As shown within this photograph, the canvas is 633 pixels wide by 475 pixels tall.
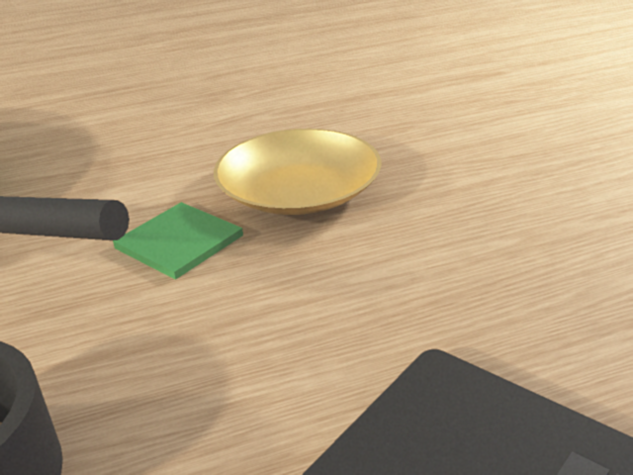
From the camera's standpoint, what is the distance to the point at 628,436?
1.061 feet

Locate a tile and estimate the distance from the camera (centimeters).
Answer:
(178, 239), 48.5 centimeters

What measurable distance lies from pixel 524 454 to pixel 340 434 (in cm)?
8.0

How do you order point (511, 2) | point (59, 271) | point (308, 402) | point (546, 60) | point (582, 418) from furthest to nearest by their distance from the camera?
1. point (511, 2)
2. point (546, 60)
3. point (59, 271)
4. point (308, 402)
5. point (582, 418)

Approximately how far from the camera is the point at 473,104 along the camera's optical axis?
65.1cm

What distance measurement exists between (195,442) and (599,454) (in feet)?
0.588

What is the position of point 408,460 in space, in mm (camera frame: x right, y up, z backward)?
(39, -95, -319)

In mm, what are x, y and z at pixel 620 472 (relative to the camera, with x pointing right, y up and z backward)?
(125, -97, -308)

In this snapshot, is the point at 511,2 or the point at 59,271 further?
the point at 511,2

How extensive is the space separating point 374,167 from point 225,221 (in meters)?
0.111

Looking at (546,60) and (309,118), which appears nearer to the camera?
(309,118)

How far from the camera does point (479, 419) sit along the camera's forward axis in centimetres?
33.7

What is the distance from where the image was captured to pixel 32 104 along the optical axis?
70.7 cm

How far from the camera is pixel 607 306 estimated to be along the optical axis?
0.415 m

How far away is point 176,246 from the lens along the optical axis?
18.84 inches

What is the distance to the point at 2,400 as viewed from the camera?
35.7 cm

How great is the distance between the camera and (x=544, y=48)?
754 mm

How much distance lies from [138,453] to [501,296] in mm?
215
